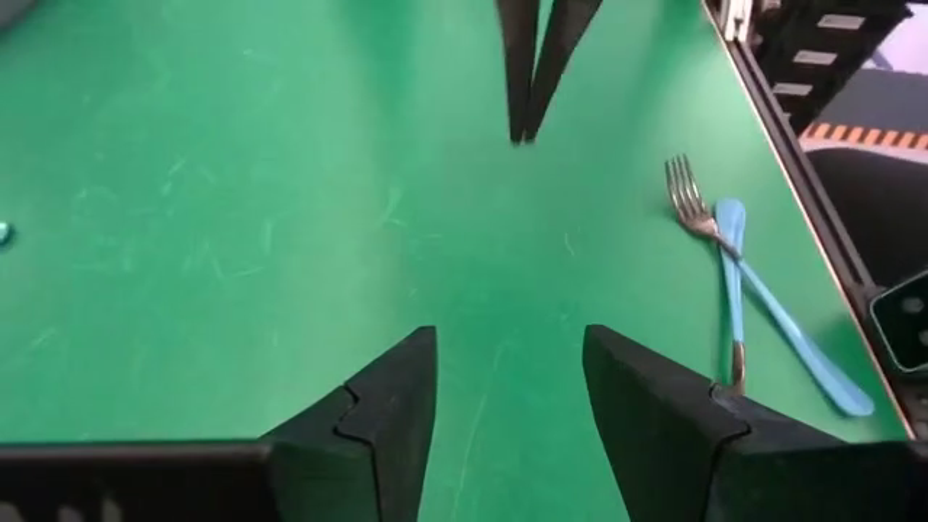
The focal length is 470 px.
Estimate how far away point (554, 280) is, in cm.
26.3
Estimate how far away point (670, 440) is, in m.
0.070
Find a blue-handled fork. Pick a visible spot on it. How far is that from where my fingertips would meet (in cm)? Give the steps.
Where the fingertips would meet: pixel (512, 348), depth: about 11.0 cm
Blue-handled fork: pixel (848, 398), depth: about 23.3 cm
Forward = object depth - fingertip depth = 23.3 - 11.0 = 12.3 cm
Right of the fingertips: about 18.1 cm
Down from the fingertips: about 4.7 cm
Distance = sqrt(forward^2 + right^2 + down^2) = sqrt(12.3^2 + 18.1^2 + 4.7^2) = 22.4 cm
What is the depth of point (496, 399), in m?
0.222
